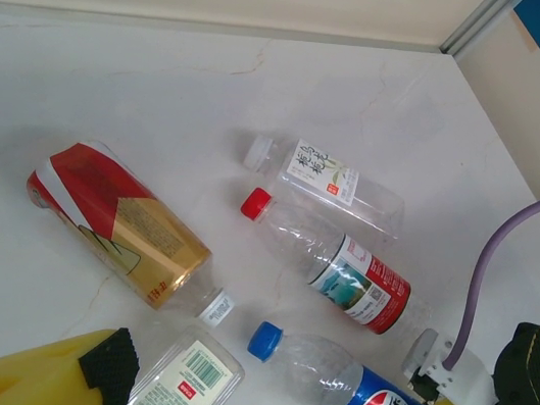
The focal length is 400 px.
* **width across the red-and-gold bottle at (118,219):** 61 mm.
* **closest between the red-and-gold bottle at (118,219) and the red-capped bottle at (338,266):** The red-and-gold bottle.
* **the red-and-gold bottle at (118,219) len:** 179 mm.
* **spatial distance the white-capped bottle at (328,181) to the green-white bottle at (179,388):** 248 mm.
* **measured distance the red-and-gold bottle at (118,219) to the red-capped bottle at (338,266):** 197 mm.
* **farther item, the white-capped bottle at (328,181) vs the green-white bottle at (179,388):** The white-capped bottle.
